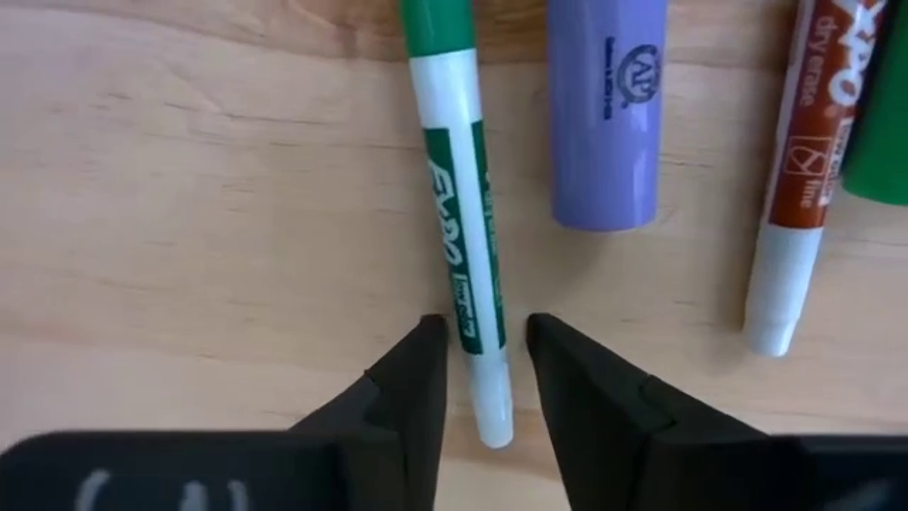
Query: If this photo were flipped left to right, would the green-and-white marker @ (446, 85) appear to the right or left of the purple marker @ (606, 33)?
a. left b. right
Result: b
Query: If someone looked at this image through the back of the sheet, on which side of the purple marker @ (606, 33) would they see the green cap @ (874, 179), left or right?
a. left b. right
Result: a
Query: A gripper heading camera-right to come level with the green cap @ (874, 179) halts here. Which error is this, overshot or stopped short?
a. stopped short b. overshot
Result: a
